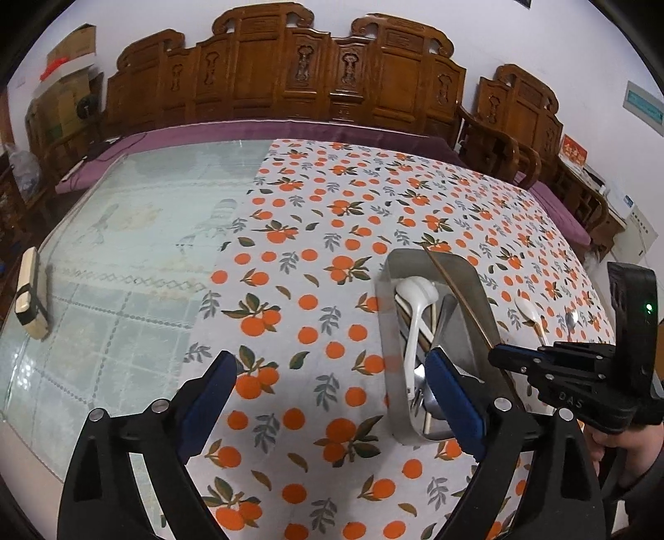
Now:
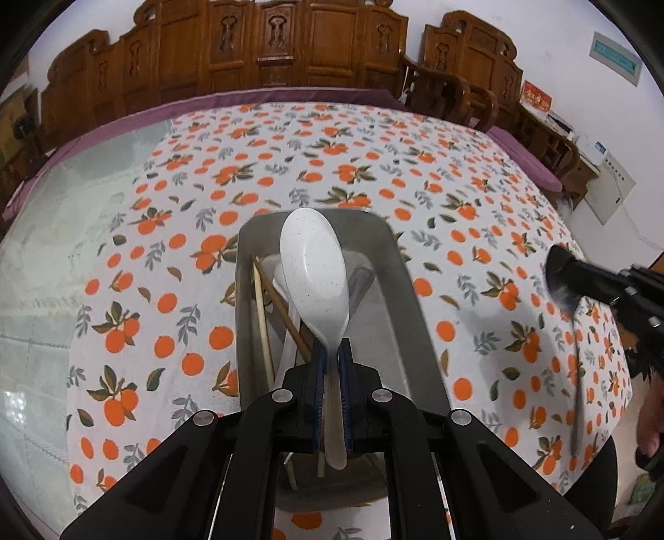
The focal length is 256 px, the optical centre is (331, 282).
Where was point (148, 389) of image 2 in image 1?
[292, 367]
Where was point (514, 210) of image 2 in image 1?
[548, 263]
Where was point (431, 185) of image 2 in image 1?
[490, 239]
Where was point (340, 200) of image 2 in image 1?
[431, 244]
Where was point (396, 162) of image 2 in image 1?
[465, 217]
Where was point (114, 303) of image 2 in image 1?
[250, 295]
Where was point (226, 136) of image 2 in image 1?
[328, 170]
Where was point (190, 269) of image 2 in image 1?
[326, 279]
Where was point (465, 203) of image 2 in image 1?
[513, 255]
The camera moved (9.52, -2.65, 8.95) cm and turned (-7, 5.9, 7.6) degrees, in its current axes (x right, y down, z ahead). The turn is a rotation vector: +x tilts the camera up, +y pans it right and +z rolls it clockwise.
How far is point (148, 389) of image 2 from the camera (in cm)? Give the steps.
In image 1: (292, 367)
Lens distortion: too large to triangulate
Estimated depth ≈ 15.6 cm
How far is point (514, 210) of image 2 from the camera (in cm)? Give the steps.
In image 1: (548, 263)
Lens distortion: too large to triangulate
Estimated depth ≈ 35.8 cm
